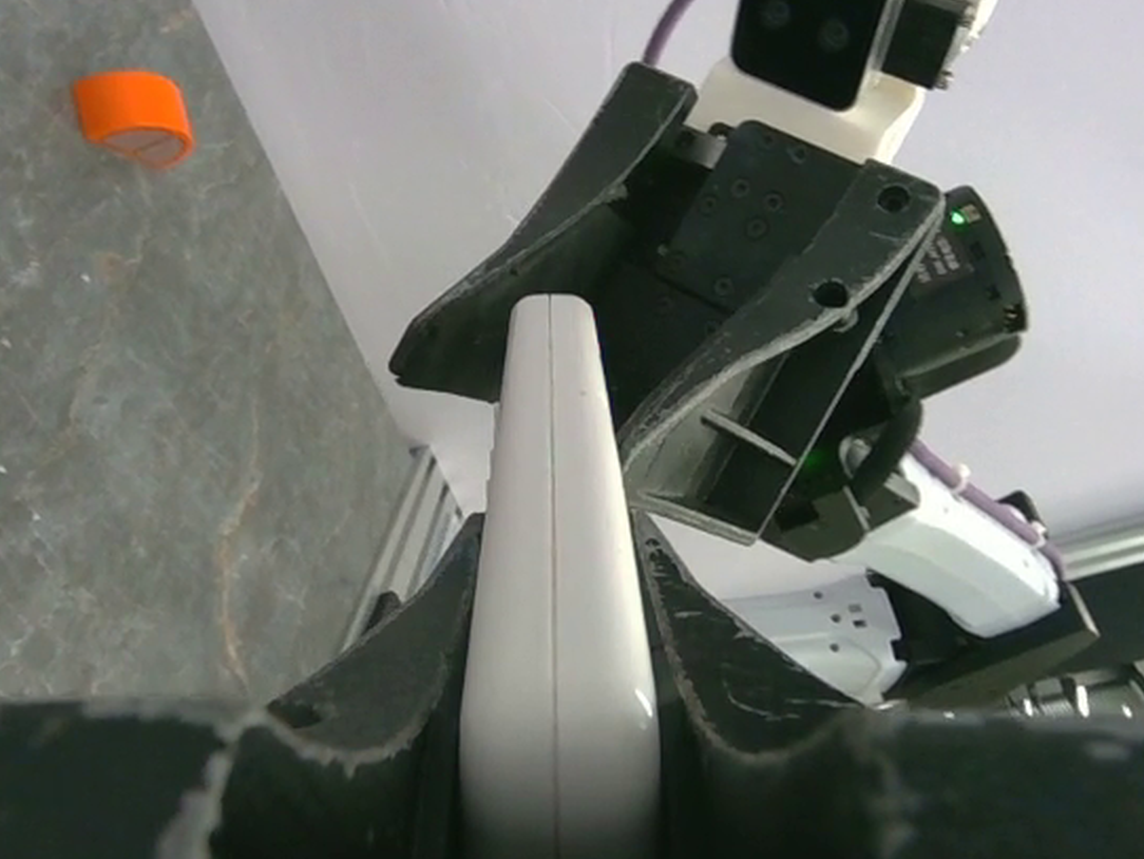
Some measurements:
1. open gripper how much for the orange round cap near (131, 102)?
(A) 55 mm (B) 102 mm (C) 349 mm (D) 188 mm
A
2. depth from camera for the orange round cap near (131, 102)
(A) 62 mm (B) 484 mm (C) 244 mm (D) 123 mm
B
